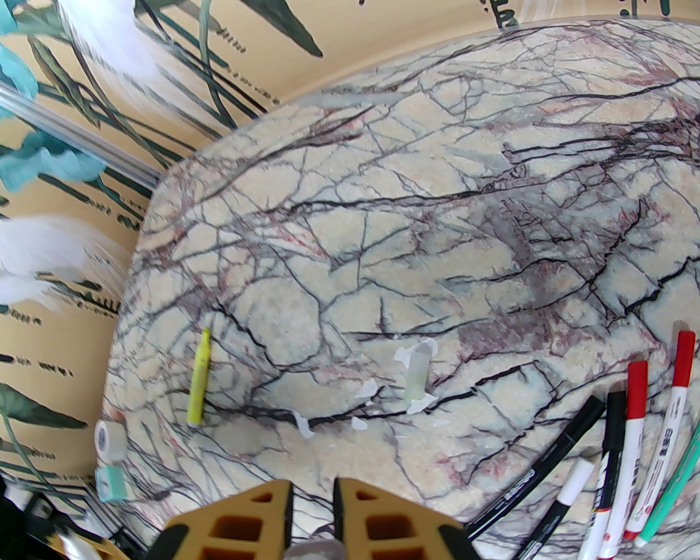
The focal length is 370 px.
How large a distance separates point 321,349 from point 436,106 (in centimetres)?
27.6

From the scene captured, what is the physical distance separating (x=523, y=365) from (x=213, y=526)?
0.231 metres

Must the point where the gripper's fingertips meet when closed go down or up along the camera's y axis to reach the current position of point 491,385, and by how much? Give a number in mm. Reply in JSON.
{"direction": "down", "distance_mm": 23}

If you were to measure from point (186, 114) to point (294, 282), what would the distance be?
431 mm

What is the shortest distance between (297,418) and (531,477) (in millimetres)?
213

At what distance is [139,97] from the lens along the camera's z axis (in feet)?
1.793

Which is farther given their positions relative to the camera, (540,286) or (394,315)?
(394,315)

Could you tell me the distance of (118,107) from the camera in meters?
0.568

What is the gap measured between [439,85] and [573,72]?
160 millimetres

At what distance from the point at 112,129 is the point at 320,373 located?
2.181ft

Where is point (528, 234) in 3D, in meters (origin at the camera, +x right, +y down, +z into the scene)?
(0.165, -0.038, 0.248)

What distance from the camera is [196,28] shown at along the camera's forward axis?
40.6 cm

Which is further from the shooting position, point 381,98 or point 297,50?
point 297,50

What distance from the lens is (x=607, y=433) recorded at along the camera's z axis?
0.524 feet

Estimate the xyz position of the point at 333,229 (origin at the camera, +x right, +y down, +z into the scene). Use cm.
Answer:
(1.8, -5.4, 37.2)

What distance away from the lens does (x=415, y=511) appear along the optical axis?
6.5 centimetres

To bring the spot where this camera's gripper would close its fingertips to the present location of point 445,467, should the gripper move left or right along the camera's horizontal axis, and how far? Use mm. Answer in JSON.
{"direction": "right", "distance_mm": 93}

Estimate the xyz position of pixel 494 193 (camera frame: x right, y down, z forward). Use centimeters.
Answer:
(15.0, -7.5, 27.6)

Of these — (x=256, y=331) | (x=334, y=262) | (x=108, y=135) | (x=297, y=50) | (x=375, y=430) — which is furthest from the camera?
(x=108, y=135)

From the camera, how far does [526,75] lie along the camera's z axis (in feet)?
0.924

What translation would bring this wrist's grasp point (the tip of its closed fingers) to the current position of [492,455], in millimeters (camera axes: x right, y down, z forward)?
(121, 71, 123)

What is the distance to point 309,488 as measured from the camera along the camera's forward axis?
0.290 metres

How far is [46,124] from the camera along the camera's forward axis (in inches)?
22.10

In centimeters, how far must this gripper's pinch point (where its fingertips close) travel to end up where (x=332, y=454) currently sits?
22.2

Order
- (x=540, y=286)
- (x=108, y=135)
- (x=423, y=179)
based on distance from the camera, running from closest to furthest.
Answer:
(x=540, y=286)
(x=423, y=179)
(x=108, y=135)

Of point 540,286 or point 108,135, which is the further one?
point 108,135

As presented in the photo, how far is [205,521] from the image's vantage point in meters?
0.063
